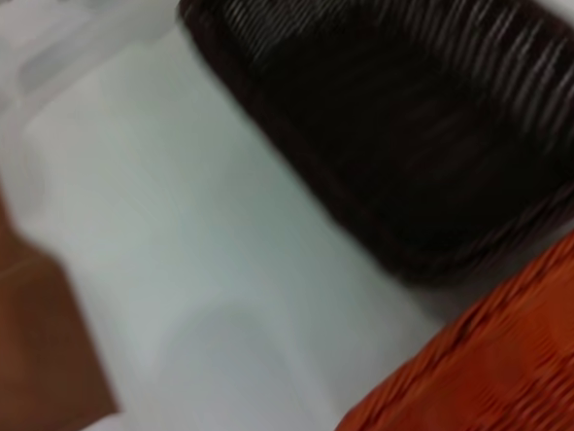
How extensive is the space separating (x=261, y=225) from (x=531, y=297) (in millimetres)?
206

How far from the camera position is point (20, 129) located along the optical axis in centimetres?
50.0

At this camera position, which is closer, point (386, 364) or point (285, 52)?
point (386, 364)

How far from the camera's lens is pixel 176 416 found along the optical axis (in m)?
0.366

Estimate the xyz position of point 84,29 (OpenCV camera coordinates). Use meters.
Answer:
(-0.190, -0.174, 0.556)

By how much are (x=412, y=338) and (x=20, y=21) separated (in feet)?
1.540

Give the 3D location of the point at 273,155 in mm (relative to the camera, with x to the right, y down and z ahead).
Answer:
(-11, -47, 461)

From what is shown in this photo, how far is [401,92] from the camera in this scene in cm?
47.4

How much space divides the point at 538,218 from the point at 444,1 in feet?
0.720

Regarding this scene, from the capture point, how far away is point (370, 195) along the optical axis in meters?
0.427

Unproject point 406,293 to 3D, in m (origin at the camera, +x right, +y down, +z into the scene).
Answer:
(0.079, 0.052, 0.390)

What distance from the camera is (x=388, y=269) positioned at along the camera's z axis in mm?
301

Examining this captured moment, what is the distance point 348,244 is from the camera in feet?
1.356

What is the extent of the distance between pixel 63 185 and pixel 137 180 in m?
0.059

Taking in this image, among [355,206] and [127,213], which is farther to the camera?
[127,213]

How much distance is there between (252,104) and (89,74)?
217 mm

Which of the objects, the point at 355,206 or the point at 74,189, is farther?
the point at 74,189

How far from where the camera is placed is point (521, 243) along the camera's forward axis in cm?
30.1

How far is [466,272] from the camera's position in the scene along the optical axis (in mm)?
292

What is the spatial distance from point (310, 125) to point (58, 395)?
26.2cm

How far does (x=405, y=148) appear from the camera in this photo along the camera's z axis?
446 millimetres
